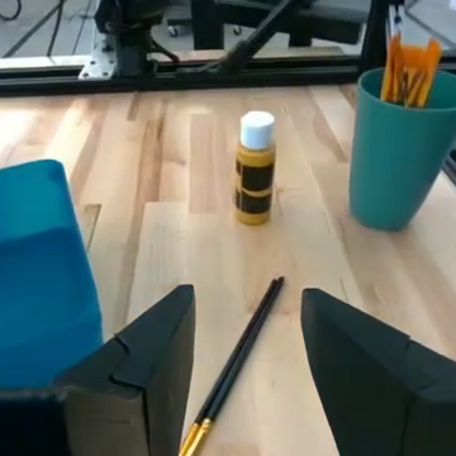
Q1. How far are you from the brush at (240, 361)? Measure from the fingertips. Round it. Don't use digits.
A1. eighteen centimetres

